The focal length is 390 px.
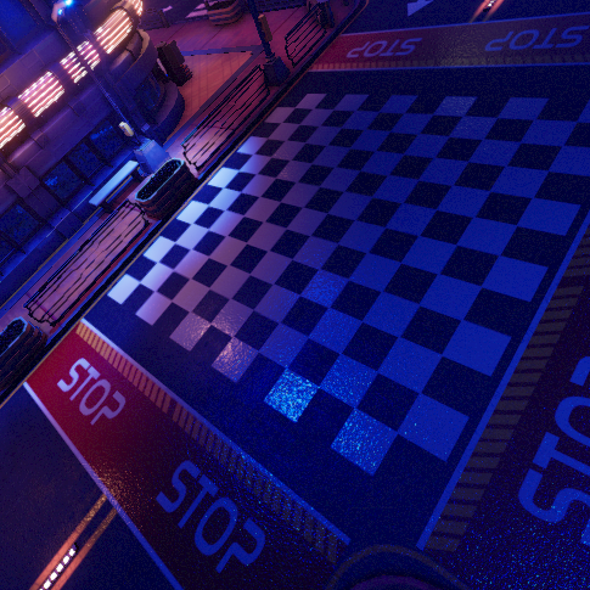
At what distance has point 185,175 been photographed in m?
14.1

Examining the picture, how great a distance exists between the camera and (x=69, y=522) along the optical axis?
8.38 m

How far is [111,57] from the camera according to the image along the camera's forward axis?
1472 centimetres

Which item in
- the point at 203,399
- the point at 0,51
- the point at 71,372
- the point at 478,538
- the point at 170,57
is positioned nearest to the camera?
the point at 478,538

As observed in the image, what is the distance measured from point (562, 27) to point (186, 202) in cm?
1314

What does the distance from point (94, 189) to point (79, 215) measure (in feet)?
4.15

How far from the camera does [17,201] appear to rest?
13860mm

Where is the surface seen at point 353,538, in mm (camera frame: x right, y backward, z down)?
(967, -6747, 4189)

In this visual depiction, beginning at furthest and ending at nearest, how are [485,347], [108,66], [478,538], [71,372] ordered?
[108,66], [71,372], [485,347], [478,538]

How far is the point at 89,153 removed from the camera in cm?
1554

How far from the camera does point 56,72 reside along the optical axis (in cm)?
1244

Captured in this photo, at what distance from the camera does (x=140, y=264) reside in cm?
1301

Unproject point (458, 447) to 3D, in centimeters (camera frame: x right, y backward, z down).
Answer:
(282, -712, 268)

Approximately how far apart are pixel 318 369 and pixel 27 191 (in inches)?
496

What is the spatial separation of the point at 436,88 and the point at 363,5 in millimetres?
8753

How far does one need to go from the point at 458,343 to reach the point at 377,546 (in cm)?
406

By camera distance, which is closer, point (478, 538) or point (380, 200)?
point (478, 538)

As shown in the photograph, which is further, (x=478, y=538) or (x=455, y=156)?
(x=455, y=156)

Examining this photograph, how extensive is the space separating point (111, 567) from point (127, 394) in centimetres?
386

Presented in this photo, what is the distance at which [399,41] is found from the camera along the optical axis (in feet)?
51.6

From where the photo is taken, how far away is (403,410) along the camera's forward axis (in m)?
7.74

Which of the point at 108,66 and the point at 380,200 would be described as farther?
the point at 108,66

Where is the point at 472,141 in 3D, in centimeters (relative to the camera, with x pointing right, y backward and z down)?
(481, -1134, -421)
